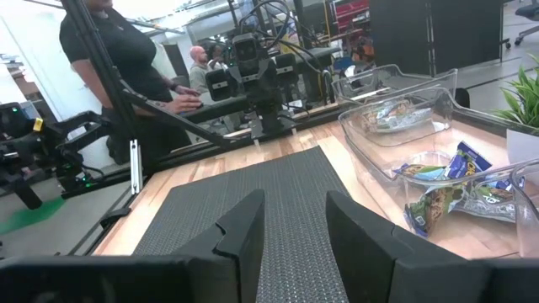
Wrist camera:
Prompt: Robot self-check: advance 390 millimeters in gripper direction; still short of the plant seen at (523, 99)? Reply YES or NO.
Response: NO.

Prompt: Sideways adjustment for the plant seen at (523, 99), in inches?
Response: right: 10.6

